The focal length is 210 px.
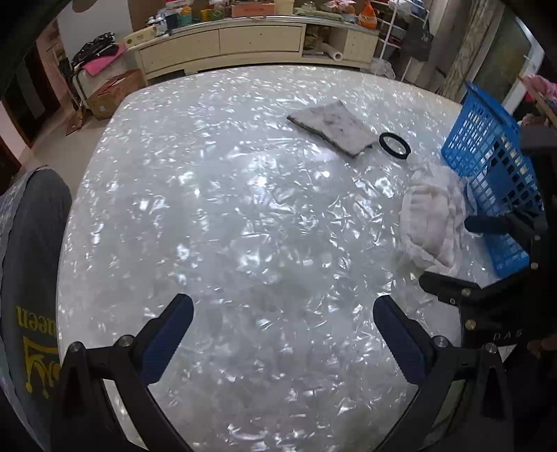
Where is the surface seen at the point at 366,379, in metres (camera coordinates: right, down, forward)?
(0.068, 0.117, 0.131)

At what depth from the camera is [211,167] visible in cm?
20.5

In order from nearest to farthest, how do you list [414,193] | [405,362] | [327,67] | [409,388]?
[405,362], [409,388], [414,193], [327,67]

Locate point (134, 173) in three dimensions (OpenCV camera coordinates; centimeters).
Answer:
(-17.1, -6.9, 19.8)

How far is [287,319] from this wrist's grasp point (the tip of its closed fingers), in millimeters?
36

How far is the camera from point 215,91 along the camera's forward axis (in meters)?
0.273

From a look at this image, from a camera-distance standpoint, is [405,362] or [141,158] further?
[141,158]

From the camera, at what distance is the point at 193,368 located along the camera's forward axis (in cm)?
12.8

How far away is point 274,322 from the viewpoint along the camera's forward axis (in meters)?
0.149

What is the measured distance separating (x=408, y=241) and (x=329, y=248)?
80 mm

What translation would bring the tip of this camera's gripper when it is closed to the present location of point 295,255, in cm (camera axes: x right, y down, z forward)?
(1.1, -1.6, 4.1)

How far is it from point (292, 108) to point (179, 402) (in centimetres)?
35.2

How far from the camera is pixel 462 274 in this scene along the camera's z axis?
171 mm

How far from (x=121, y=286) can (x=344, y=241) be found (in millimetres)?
204

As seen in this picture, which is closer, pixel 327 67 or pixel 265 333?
pixel 265 333

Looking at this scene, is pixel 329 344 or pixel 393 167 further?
pixel 393 167

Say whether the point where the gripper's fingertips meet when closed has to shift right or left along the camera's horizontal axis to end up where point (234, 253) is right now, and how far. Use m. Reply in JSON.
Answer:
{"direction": "left", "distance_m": 0.038}

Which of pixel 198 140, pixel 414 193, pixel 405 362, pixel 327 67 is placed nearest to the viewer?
pixel 405 362

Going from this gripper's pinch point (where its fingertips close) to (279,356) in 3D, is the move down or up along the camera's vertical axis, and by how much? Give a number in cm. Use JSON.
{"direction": "down", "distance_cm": 5.6}

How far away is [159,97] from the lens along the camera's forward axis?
0.880 feet

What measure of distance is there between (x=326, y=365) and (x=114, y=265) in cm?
20.5

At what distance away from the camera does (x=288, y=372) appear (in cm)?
13.3

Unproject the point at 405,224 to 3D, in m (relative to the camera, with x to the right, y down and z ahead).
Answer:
(0.123, -0.008, 0.187)

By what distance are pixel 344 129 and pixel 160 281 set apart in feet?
0.838

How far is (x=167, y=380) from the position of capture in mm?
120

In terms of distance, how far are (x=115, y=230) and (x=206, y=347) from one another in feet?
0.481

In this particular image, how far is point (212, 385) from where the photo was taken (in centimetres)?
12.4
